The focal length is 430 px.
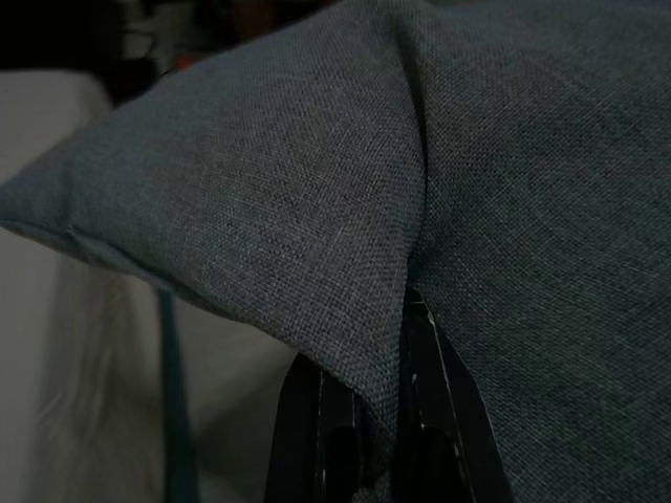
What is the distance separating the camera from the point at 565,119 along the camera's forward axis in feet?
0.332

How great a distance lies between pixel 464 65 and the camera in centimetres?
10.7

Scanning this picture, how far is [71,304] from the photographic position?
510mm

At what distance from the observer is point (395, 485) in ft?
0.240

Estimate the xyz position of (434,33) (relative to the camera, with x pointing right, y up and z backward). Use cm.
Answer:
(2.5, 5.7, -11.2)

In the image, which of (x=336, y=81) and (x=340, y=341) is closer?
(x=340, y=341)

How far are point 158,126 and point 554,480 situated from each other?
0.130m

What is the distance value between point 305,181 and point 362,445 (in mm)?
50

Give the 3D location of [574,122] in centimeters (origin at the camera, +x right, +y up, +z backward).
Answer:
(5.6, 3.1, -10.1)

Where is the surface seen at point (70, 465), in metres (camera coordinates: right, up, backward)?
(-0.269, -0.216, -0.427)

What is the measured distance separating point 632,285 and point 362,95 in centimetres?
7.2

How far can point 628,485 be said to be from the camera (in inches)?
3.01

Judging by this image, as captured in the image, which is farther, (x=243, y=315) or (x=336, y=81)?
(x=336, y=81)

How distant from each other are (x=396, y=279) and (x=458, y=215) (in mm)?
31

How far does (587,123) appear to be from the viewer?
0.101 meters

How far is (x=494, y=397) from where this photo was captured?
0.285 ft

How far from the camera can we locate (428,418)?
6.6 centimetres

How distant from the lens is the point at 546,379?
85 millimetres

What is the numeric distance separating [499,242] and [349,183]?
3.8 cm

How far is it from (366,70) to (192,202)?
5.5cm

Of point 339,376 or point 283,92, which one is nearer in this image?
point 339,376
